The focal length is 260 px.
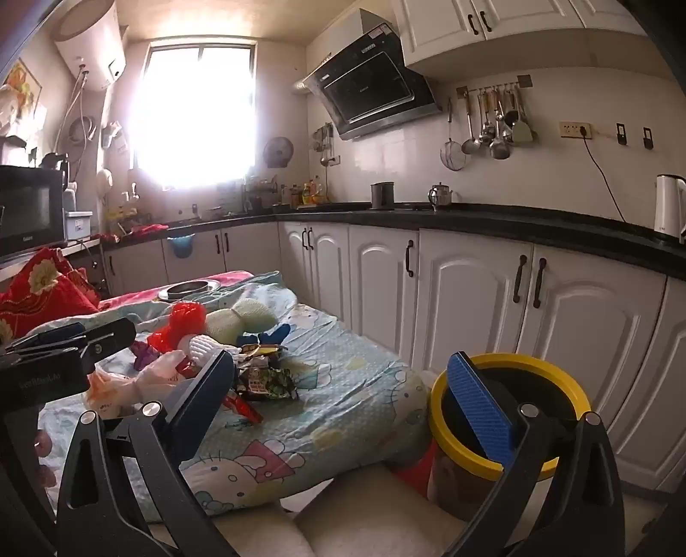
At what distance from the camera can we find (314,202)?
205.0cm

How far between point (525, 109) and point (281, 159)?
2027mm

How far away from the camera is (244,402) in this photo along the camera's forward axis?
0.789 feet

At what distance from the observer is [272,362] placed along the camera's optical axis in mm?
361

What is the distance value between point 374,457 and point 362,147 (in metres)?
1.909

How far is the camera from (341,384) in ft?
1.033

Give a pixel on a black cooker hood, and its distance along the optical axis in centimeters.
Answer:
(369, 94), 133.6 centimeters

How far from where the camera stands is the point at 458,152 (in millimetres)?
1128

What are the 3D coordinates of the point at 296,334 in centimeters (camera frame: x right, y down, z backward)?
(-7.8, 9.3, -45.0)

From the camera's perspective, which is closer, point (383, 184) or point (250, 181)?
point (383, 184)

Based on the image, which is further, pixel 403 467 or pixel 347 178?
pixel 347 178

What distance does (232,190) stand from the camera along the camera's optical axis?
80.38 inches

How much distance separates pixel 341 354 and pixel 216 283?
1.652ft

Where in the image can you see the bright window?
[197,116]

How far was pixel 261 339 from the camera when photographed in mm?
369

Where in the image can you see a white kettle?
(670,206)

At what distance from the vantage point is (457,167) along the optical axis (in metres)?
1.180

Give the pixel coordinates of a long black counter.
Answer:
(493,217)

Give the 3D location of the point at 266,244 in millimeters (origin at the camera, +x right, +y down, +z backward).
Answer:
(-524, -263, -1783)

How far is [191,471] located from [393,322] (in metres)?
0.939

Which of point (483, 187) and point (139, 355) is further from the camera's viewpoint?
point (483, 187)

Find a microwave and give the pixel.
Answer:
(28,214)
